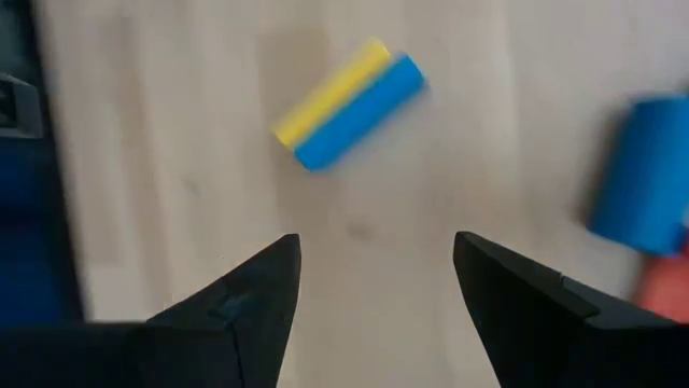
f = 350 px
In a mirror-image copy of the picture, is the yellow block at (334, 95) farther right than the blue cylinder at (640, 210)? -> Yes.
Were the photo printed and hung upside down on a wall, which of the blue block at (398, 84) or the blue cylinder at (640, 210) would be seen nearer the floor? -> The blue block.
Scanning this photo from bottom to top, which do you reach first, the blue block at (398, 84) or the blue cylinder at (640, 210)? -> The blue cylinder.
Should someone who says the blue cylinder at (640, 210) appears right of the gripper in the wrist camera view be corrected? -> No.
